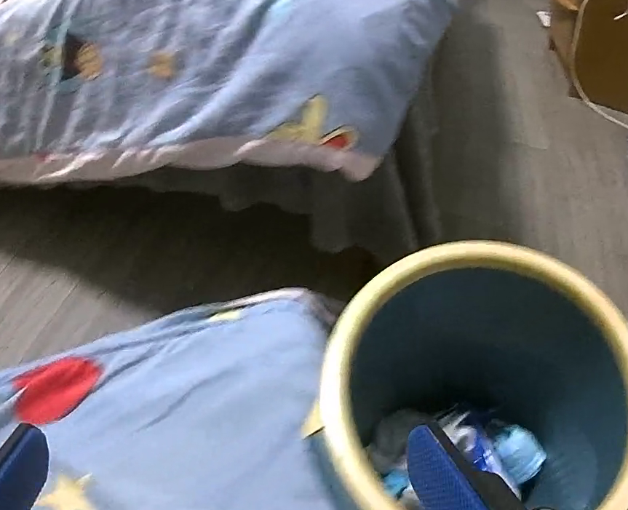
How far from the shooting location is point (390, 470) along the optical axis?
425 mm

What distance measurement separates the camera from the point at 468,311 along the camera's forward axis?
1.300ft

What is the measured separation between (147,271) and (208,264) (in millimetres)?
115

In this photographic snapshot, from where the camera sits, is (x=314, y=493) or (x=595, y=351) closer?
(x=314, y=493)

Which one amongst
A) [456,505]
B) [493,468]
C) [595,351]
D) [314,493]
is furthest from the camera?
[493,468]

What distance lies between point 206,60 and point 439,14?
0.787ft

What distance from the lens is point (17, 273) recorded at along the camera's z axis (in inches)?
31.02

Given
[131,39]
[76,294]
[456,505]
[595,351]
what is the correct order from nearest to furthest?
[456,505] → [595,351] → [131,39] → [76,294]

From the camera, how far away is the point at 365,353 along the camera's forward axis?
13.66 inches

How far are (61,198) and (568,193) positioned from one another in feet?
3.743

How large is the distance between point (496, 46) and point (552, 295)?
140.0 cm

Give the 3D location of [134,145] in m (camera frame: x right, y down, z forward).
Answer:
(-0.217, -0.141, 0.516)

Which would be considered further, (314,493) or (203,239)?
(203,239)

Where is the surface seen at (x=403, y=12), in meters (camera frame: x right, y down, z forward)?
(0.081, -0.199, 0.326)

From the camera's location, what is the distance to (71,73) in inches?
21.40

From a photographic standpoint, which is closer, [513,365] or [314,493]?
[314,493]

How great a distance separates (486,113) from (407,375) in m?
0.864

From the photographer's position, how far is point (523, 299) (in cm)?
37.3

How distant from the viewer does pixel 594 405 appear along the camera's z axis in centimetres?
31.9

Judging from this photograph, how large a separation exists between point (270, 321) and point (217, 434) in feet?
0.345

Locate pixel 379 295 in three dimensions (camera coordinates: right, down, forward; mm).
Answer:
(51, 31, 345)

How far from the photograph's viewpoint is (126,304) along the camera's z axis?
707 millimetres

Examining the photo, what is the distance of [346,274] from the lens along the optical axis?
71.6 cm
